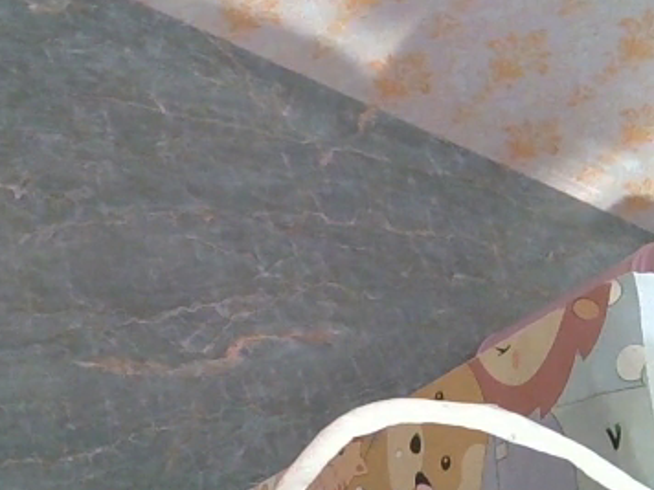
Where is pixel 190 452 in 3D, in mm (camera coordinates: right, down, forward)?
(-76, 115, 389)

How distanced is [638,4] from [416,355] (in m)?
0.309

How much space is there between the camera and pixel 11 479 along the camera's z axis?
33.0cm

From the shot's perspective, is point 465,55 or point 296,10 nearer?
point 296,10

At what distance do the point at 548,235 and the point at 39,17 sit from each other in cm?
46.7

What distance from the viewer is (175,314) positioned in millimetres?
430

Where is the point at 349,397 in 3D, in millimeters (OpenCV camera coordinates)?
(14, 98, 469)

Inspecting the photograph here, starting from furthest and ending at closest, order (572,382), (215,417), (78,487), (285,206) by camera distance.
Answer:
1. (285,206)
2. (215,417)
3. (78,487)
4. (572,382)

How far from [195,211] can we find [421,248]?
19.2 cm

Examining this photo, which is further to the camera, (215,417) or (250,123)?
(250,123)

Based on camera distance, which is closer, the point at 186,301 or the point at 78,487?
the point at 78,487

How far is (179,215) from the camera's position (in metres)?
0.472

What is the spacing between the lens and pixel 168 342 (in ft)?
1.372

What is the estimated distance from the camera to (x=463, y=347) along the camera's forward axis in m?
0.549

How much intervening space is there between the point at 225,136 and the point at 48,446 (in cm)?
26.9

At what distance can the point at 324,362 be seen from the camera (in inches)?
18.59

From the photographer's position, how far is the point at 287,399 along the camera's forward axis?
442 mm

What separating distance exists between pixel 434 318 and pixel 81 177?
0.899 feet

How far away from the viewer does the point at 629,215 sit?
0.769 meters

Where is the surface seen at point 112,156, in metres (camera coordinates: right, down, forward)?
(-0.142, -0.059, 0.468)

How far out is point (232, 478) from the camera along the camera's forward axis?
0.394m

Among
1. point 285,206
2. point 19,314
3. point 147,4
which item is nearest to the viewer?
point 19,314

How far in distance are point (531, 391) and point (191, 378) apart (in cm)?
25.4
